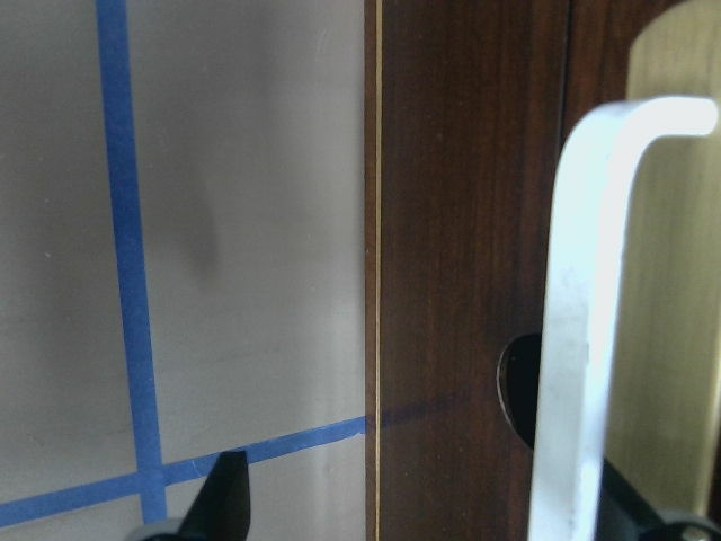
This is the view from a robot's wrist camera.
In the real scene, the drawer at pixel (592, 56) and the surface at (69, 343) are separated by 8in, point to point.
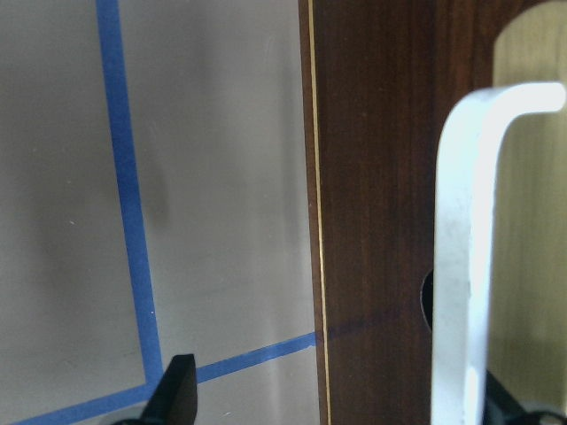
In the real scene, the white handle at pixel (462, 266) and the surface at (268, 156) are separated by 6in, point to point.
